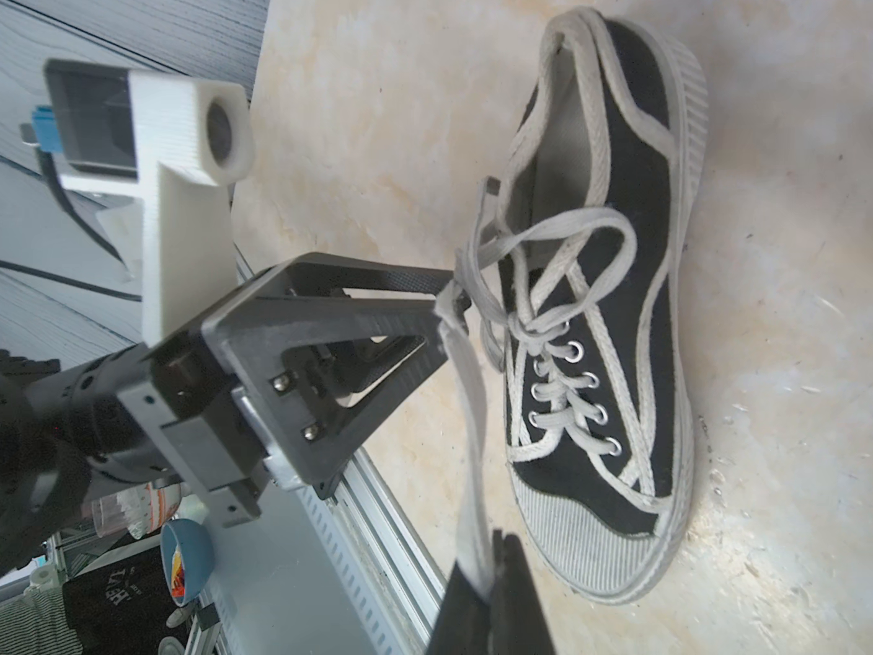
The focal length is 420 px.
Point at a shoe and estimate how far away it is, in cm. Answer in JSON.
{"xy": [583, 240], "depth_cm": 14.7}
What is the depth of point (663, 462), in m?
0.169
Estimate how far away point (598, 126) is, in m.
0.138
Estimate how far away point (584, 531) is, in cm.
19.7
